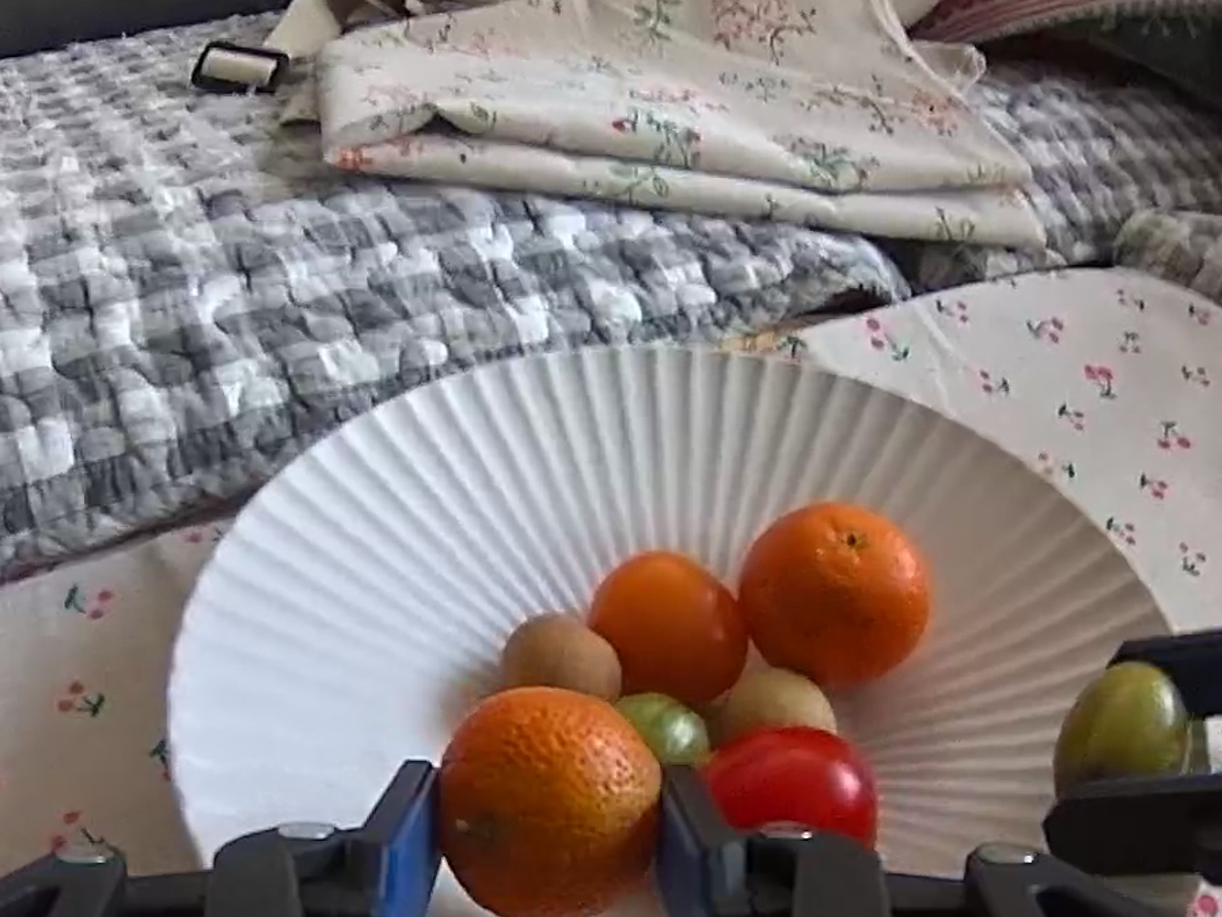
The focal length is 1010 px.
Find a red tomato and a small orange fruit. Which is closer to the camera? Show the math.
Red tomato: at (807, 777), depth ~ 16.9 cm
Small orange fruit: at (679, 637), depth ~ 21.5 cm
Comparison: 16.9 < 21.5
Closer to the camera: red tomato
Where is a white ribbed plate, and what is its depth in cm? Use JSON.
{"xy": [355, 606], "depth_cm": 21.9}
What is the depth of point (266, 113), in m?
0.410
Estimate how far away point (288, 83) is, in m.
0.478
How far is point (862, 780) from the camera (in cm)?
17.2
